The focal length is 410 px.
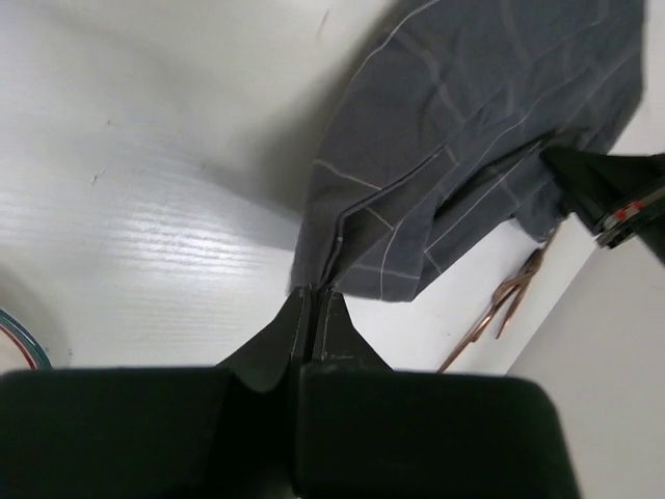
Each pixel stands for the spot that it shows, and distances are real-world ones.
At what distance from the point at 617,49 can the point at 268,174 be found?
1.150 ft

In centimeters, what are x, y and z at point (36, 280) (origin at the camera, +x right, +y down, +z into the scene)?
(-13.8, 1.3, 18.9)

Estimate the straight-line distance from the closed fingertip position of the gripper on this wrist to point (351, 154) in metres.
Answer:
0.103

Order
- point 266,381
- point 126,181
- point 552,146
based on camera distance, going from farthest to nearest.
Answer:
point 552,146, point 126,181, point 266,381

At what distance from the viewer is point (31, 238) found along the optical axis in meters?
0.178

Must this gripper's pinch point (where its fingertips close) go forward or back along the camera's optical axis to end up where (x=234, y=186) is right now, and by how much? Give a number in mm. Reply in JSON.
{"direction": "forward", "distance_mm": 76}

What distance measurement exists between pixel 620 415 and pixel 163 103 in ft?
2.983

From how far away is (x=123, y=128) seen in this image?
0.581 feet

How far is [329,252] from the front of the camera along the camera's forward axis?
18.0 cm

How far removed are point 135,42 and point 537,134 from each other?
0.326 metres

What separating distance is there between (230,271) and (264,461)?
20.2cm

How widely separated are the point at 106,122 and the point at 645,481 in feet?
3.154

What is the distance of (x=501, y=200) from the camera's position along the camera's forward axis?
0.359 meters

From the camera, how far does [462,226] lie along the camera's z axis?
34.7 cm

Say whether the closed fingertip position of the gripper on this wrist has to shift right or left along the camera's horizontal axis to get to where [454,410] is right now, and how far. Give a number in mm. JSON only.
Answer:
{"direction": "right", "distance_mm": 16}

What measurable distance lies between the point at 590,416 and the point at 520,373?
14.2 cm

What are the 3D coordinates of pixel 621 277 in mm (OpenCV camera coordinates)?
(552, 45, 771)

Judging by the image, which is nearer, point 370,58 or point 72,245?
point 72,245

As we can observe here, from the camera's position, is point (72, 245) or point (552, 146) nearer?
point (72, 245)

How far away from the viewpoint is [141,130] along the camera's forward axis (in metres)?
0.182

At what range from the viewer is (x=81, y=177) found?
177 millimetres

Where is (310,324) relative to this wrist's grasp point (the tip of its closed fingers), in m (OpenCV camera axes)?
(0.000, 0.002, -0.041)

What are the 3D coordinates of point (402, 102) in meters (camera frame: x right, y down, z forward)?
(0.042, -0.090, 0.242)

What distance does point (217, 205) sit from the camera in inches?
8.88

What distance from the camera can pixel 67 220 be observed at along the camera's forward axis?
0.183 meters

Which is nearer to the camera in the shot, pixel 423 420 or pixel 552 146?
pixel 423 420

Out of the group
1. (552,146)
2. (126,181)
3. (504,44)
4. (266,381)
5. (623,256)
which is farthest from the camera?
(623,256)
